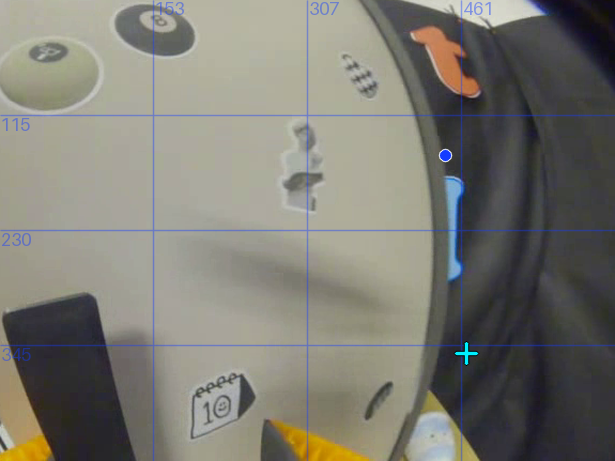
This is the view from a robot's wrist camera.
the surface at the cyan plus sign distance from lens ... 989 millimetres
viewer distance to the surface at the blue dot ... 905 millimetres
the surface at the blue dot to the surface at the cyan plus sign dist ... 659 millimetres
